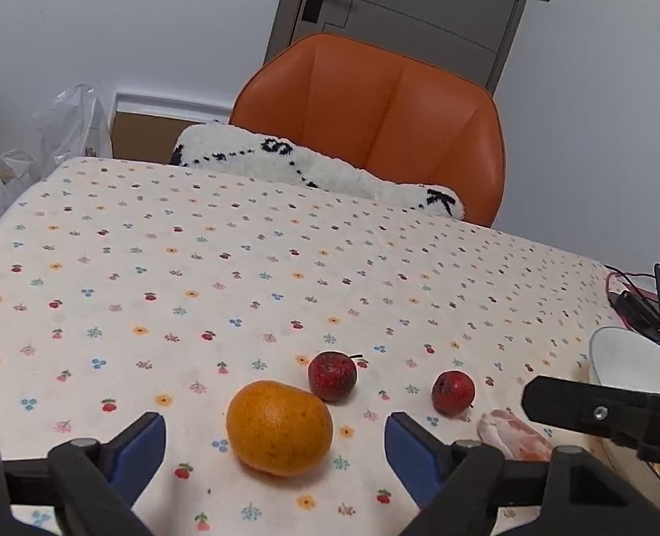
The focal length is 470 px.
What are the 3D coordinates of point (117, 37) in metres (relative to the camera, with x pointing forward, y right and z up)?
(1.336, -0.696, 0.811)

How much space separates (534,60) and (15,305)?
175.7 cm

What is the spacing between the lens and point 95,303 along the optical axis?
9.32 inches

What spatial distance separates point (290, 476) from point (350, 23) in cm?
161.4

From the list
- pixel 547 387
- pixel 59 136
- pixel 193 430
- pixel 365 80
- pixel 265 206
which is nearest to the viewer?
pixel 547 387

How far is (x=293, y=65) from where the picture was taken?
771 millimetres

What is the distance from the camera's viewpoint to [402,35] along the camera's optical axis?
5.059 ft

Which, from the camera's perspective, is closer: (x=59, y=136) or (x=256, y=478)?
(x=256, y=478)

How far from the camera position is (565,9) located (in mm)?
1301

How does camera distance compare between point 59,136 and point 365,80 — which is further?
point 59,136

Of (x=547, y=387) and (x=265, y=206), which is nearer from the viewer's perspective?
(x=547, y=387)

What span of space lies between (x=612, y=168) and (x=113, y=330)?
134.0cm

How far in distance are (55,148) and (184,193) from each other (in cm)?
119.1

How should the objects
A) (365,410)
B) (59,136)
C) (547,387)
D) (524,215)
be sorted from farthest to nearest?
(524,215), (59,136), (365,410), (547,387)

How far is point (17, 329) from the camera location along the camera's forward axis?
0.656 feet

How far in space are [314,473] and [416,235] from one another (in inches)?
12.25

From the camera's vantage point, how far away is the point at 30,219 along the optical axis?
0.28m

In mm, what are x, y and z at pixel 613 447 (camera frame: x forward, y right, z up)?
(235, 180, -105)

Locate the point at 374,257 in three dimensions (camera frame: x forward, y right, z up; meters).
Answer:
(0.388, 0.037, 0.009)

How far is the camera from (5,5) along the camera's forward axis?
113.7 centimetres

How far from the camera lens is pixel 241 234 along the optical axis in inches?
13.88

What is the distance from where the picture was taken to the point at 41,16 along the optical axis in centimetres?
120.8

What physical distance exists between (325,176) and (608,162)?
0.93 metres
